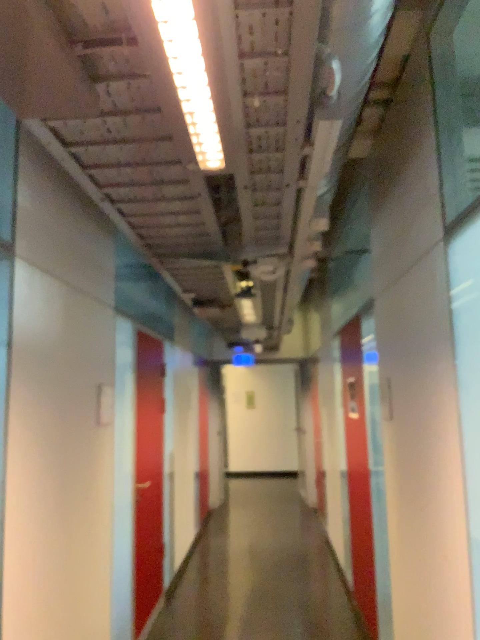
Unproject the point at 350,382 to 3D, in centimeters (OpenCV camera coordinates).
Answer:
(82, 51, 398)

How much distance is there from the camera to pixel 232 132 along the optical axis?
4.70 feet

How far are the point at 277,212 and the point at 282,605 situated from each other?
3353mm

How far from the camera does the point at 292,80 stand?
1.23 m

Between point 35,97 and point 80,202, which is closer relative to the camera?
point 35,97

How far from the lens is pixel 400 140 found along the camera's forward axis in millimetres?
2363

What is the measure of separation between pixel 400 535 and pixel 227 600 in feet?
7.26

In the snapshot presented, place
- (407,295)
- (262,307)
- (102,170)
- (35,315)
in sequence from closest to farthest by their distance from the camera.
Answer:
(102,170) < (35,315) < (407,295) < (262,307)

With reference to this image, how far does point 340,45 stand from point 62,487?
1.95m

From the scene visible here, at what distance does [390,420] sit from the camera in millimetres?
2707

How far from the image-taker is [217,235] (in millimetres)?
2398

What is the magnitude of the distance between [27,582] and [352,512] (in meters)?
2.51

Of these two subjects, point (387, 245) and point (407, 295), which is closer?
point (407, 295)

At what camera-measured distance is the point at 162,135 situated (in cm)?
144

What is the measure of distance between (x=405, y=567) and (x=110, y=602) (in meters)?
1.60

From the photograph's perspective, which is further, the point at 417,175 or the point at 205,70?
the point at 417,175

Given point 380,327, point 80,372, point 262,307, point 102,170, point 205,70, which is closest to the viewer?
point 205,70

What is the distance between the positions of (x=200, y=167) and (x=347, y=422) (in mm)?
2844

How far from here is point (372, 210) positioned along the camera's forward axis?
9.83 feet

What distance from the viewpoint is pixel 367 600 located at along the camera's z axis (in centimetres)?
361

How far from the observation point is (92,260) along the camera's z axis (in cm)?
277

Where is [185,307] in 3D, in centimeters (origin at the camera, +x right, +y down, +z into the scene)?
(-41, -4, 411)

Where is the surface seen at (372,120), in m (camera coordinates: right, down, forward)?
(0.70, -1.01, 2.82)
